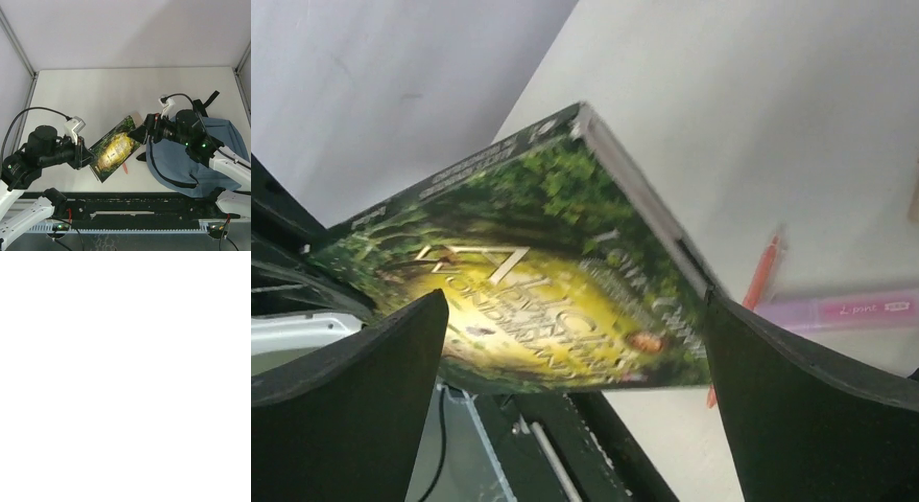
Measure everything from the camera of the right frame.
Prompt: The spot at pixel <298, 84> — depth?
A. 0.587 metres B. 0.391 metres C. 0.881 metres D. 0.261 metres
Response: A. 0.587 metres

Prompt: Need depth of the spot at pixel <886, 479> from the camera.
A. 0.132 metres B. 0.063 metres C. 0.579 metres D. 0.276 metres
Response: B. 0.063 metres

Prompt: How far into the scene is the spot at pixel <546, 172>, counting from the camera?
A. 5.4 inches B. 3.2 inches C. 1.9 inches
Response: A. 5.4 inches

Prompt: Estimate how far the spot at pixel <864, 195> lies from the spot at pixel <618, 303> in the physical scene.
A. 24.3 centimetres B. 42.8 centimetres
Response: A. 24.3 centimetres

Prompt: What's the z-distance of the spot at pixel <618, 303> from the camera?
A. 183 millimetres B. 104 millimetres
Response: A. 183 millimetres

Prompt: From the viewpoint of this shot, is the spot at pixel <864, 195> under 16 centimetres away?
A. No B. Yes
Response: A. No

